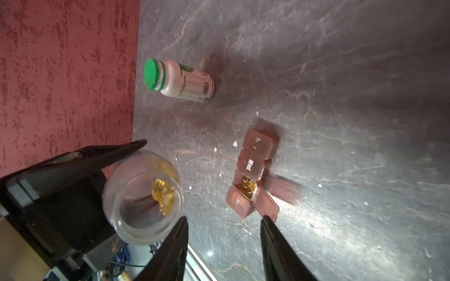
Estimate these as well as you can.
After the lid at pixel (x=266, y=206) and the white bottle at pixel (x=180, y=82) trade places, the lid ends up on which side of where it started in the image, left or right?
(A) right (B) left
B
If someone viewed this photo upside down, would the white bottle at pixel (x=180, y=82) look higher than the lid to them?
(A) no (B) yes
A
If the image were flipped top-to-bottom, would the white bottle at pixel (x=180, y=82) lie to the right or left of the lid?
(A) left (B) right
A
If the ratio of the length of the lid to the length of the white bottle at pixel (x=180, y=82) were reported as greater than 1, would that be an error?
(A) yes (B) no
A
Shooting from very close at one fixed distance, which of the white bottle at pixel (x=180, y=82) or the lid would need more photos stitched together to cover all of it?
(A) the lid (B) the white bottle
B
